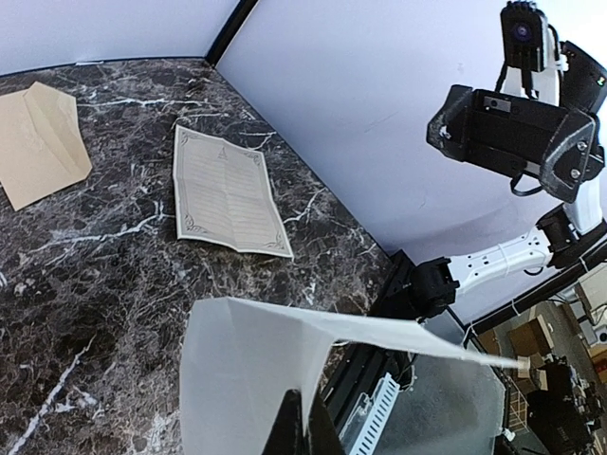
### Measure how much further back the spot at pixel column 470, row 42 is relative to the spot at pixel column 263, row 299. Report lengths in m. Just the number.
0.068

### Tell me the distance from the viewpoint to the spot at pixel column 134, row 14. Report lengths in m. Just the number.
0.501

### Which is at a greater distance from the camera, the spot at pixel column 146, row 340 or the spot at pixel column 149, row 222?
spot at pixel column 149, row 222

### Which lies at a shorter distance from the camera: the spot at pixel column 391, row 406 or the spot at pixel column 127, row 336?
spot at pixel column 127, row 336

### Work out how far the spot at pixel column 470, row 42 is from the spot at pixel column 127, row 336. Report lengths in m. Just the number.
0.756

### How far apart, point to point, are the spot at pixel column 146, row 340 and the spot at pixel column 391, row 406? Report lengths in m. Just the number.
0.389

